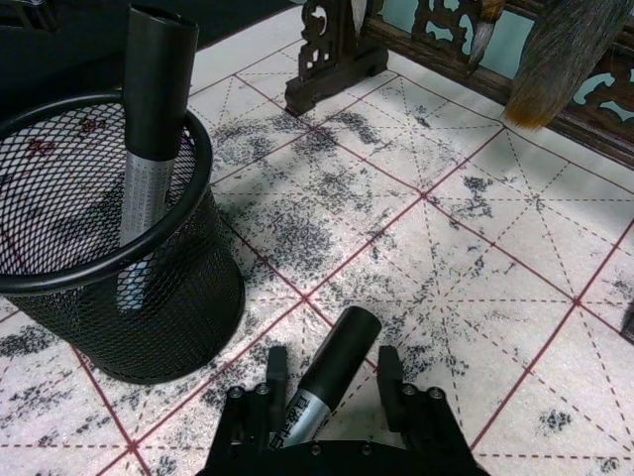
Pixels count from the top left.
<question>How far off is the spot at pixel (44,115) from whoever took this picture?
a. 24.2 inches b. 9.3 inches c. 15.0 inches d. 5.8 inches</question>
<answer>d</answer>
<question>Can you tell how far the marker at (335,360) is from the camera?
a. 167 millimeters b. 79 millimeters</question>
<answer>a</answer>
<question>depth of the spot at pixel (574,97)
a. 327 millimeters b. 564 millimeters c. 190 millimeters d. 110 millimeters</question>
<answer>c</answer>
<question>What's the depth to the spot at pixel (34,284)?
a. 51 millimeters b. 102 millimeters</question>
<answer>b</answer>
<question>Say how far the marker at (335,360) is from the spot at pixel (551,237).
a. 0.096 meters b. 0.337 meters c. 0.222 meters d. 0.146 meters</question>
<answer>d</answer>
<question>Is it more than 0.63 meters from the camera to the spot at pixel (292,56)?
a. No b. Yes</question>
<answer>a</answer>
